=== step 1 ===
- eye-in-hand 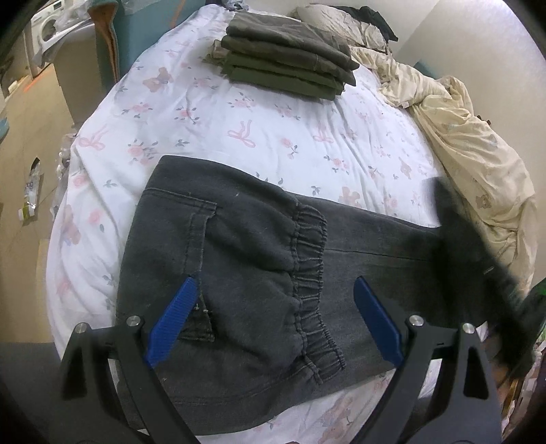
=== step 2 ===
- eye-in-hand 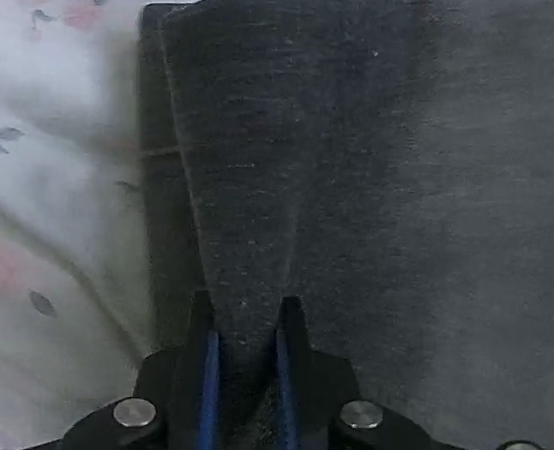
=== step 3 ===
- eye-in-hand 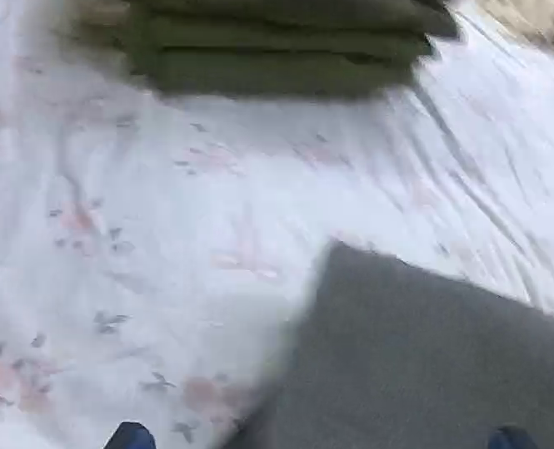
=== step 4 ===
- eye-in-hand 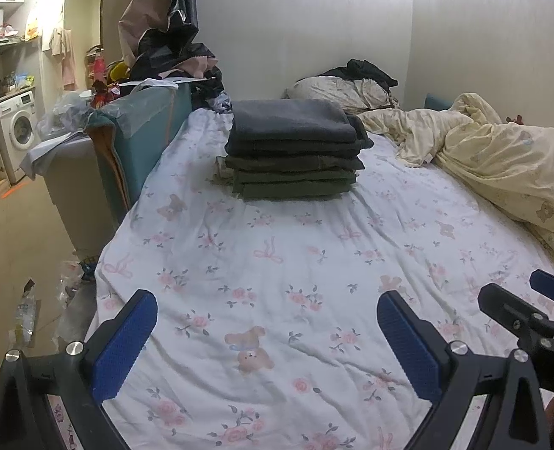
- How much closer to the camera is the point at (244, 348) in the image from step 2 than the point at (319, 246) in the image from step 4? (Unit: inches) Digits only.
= 14.2
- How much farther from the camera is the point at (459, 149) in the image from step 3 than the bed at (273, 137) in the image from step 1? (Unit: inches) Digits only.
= 4.9
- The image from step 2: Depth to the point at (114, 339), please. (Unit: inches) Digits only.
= 6.8
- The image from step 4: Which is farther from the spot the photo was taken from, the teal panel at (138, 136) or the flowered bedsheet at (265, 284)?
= teal panel
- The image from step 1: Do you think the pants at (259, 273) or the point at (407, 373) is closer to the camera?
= point at (407, 373)
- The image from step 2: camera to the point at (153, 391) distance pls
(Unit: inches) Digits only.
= 3.2
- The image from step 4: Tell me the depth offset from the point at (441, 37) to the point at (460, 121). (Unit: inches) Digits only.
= -12.1
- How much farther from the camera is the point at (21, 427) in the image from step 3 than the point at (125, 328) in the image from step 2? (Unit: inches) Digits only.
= 1.7
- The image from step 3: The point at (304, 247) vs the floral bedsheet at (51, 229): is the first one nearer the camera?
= No
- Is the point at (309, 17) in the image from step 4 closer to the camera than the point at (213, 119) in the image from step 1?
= No
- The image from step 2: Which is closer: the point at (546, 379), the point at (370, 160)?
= point at (370, 160)
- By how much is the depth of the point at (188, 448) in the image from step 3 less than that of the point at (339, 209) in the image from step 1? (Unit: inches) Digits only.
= 2.6
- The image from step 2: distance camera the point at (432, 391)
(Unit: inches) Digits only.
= 5.9
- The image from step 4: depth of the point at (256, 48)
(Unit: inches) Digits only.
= 52.4
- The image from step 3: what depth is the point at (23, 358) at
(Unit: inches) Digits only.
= 9.4
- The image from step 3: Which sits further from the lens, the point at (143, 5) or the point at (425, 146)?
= point at (425, 146)
